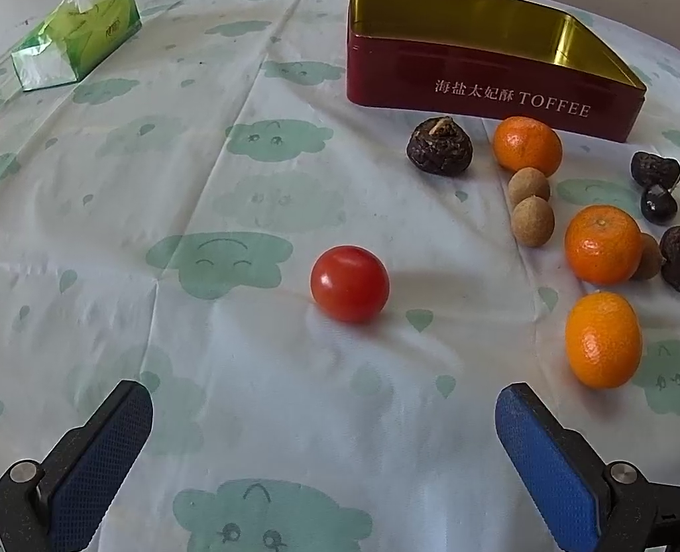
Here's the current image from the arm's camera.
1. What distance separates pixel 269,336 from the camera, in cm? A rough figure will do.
16
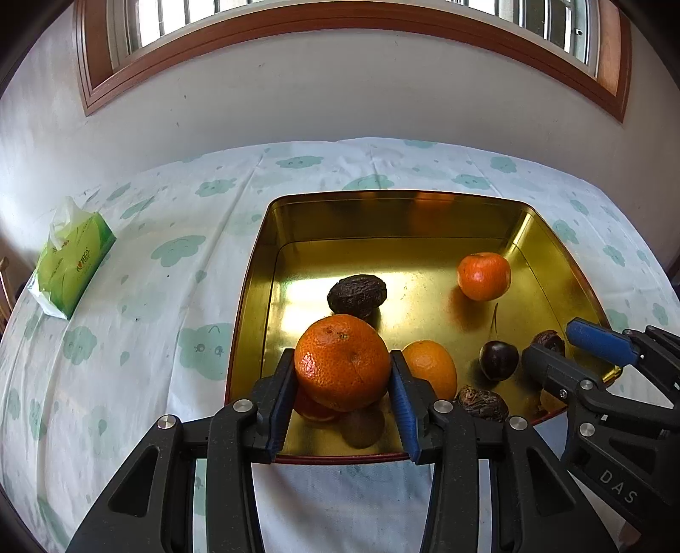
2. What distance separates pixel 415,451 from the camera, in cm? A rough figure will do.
6
